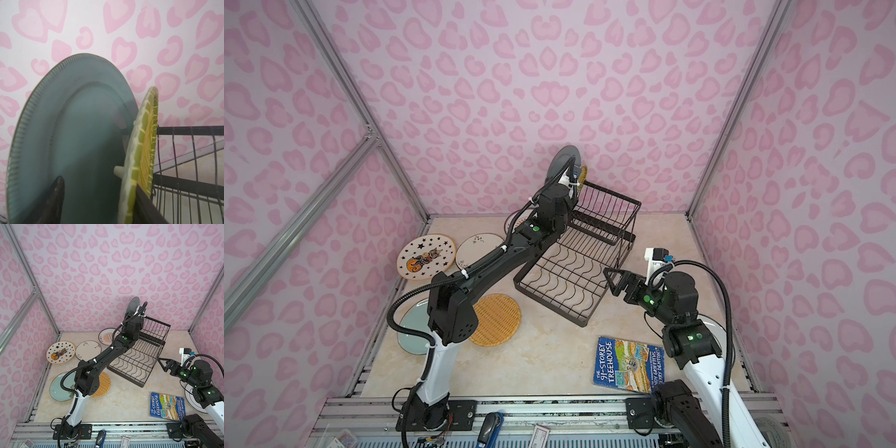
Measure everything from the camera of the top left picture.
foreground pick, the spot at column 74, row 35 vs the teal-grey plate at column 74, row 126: teal-grey plate at column 74, row 126
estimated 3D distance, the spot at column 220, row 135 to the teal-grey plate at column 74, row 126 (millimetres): 207
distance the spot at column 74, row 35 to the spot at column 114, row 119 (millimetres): 194
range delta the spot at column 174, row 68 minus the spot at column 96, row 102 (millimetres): 175
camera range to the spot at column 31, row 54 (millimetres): 253
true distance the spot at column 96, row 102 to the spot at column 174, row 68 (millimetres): 256
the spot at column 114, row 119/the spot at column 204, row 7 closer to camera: spot at column 114, row 119
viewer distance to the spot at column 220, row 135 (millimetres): 203
